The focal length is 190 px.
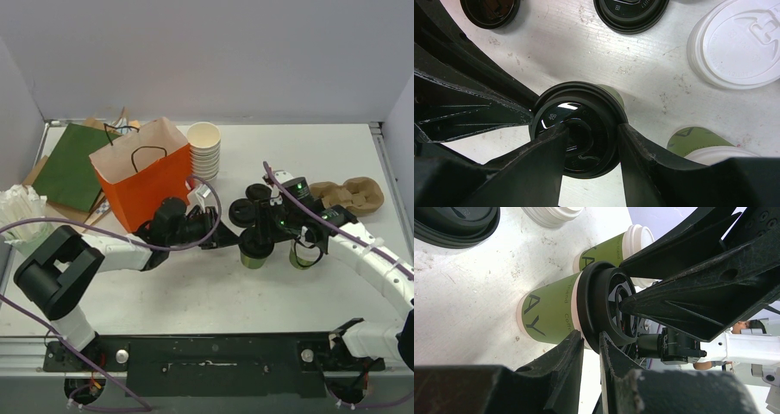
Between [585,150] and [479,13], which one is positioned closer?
[585,150]

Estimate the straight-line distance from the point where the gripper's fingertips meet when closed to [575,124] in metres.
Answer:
0.013

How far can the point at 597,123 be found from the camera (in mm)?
144

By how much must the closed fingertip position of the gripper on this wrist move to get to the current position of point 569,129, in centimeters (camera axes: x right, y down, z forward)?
(-1.8, 0.2, -0.1)

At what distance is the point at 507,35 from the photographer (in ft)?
0.927

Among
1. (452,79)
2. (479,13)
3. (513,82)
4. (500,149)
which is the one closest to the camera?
(452,79)

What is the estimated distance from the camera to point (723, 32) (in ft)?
0.566

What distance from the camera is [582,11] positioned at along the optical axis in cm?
24.9

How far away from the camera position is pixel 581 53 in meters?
0.260

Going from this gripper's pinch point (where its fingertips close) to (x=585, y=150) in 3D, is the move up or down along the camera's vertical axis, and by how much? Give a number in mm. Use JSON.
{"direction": "down", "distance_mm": 19}

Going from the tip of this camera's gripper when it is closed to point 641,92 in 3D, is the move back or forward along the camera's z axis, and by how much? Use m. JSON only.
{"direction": "forward", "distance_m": 0.101}

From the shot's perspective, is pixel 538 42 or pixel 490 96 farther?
pixel 538 42

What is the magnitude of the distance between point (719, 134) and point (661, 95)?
8.9cm

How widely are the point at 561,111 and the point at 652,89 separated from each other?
0.144 meters

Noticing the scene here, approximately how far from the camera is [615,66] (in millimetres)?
252

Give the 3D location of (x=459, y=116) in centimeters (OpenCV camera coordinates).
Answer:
(-10.8, 1.1, 14.7)

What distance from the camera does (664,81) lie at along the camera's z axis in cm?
24.1

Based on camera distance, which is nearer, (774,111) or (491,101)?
(491,101)

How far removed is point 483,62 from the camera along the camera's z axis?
0.148 m

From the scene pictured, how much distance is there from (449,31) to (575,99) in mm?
105

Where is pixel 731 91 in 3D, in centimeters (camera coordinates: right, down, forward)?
(16.5, -1.3, 22.5)

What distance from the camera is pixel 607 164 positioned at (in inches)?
5.92

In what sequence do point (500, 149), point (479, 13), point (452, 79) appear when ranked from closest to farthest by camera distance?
point (452, 79) < point (479, 13) < point (500, 149)

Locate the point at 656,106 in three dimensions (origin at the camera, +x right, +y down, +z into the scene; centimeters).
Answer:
(8.0, 0.5, 25.0)

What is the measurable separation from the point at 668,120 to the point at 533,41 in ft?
0.725

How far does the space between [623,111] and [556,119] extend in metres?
0.055

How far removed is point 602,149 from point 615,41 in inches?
6.07
